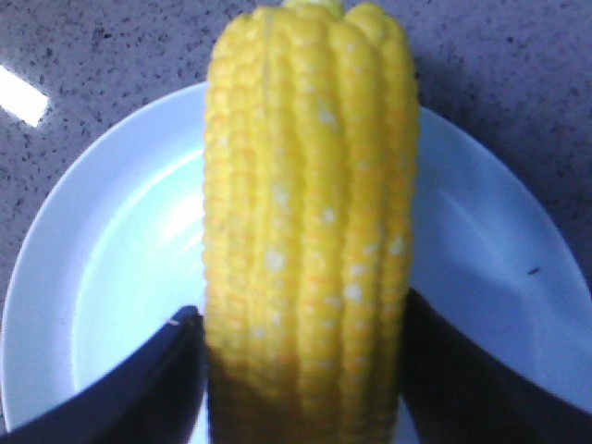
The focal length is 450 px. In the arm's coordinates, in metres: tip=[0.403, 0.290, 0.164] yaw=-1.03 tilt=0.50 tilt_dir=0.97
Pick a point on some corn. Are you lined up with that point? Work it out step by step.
Corn: pixel (313, 113)
Going straight down, the gripper lands at: (304, 336)
Error right in the picture ≈ 0.009 m
Error up in the picture ≈ 0.050 m
Picture right, in the arm's axes = (cos(yaw), sin(yaw)) = (cos(-1.03), sin(-1.03)) = (0.515, -0.857)
Picture up, in the arm's axes = (-sin(yaw), cos(yaw)) = (0.857, 0.515)
Move = error right × picture right + error up × picture up = 0.009 × (0.515, -0.857) + 0.050 × (0.857, 0.515) = (0.047, 0.018) m
Target = tip + move = (0.403, 0.290) + (0.047, 0.018) = (0.450, 0.308) m
Distance to move = √(0.047² + 0.018²) = 0.050 m
Lined up (within 0.02 m)? 0.050 ≥ 0.02, so no
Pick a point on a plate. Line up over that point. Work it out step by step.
Plate: pixel (109, 264)
Going straight down, the gripper lands at: (304, 336)
Error right in the picture ≈ -0.081 m
Error up in the picture ≈ 0.019 m
Picture right, in the arm's axes = (cos(yaw), sin(yaw)) = (cos(-1.03), sin(-1.03)) = (0.515, -0.857)
Picture up, in the arm's axes = (-sin(yaw), cos(yaw)) = (0.857, 0.515)
Move = error right × picture right + error up × picture up = -0.081 × (0.515, -0.857) + 0.019 × (0.857, 0.515) = (-0.025, 0.079) m
Target = tip + move = (0.403, 0.290) + (-0.025, 0.079) = (0.378, 0.369) m
Distance to move = √((-0.025)² + 0.079²) = 0.083 m
Lined up before moving (within 0.02 m)? 0.083 ≥ 0.02, so no
